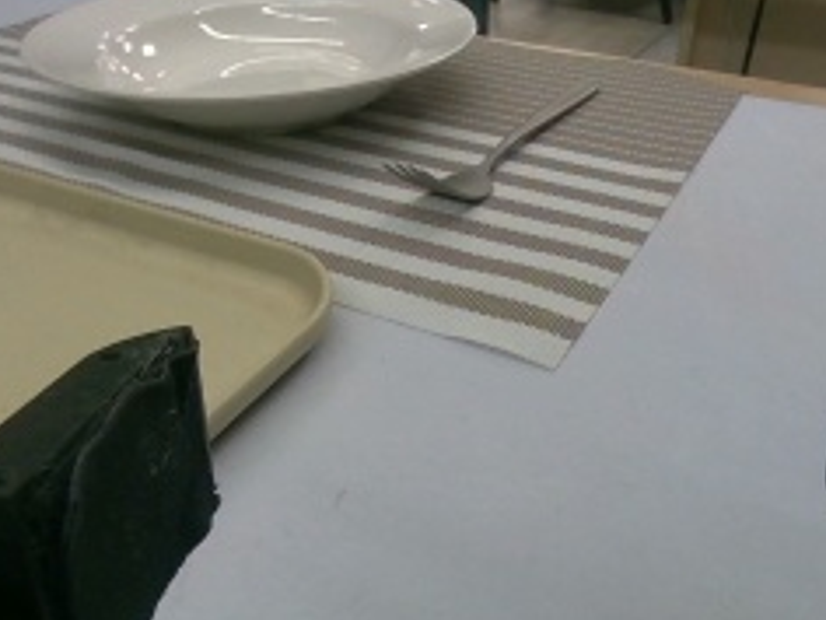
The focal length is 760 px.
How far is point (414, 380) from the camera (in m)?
0.22
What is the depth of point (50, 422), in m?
0.07
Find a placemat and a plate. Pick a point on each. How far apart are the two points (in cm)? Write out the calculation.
Placemat: at (491, 271), depth: about 26.4 cm
Plate: at (243, 50), depth: about 42.1 cm
Gap across the image: about 19.7 cm
Depth gap = 42.1 - 26.4 = 15.7 cm
Straight-line distance = sqrt(gap across the image^2 + depth gap^2) = sqrt(19.7^2 + 15.7^2) = 25.2 cm
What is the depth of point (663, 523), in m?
0.18
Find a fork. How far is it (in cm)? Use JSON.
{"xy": [467, 183], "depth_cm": 31.6}
